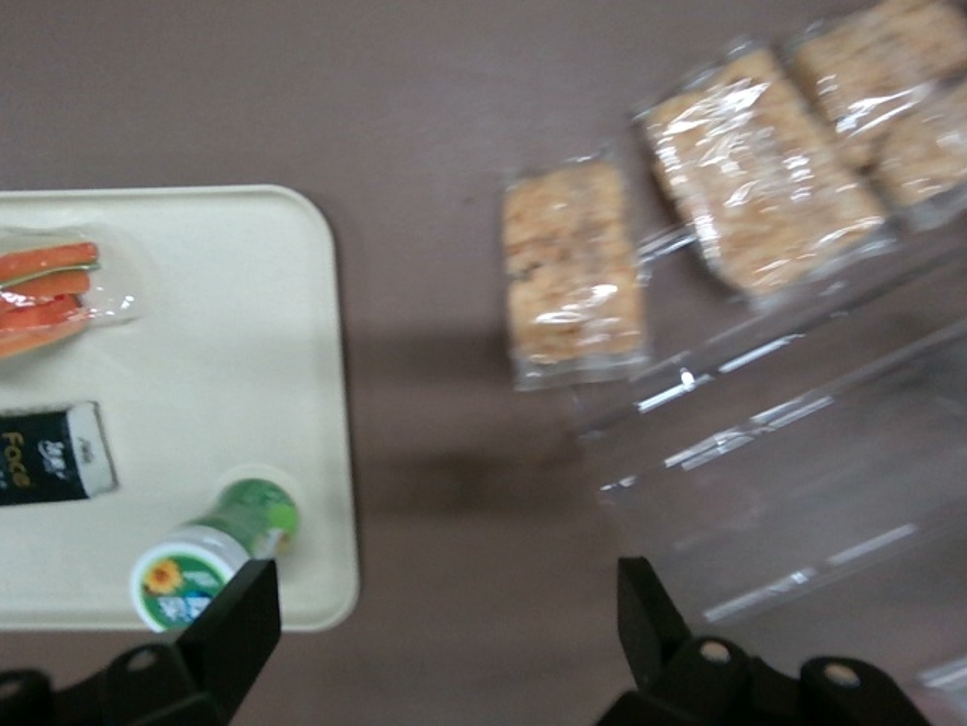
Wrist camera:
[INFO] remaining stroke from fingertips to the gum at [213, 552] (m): 0.115
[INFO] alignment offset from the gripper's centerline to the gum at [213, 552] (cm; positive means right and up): [-12.3, -5.2]
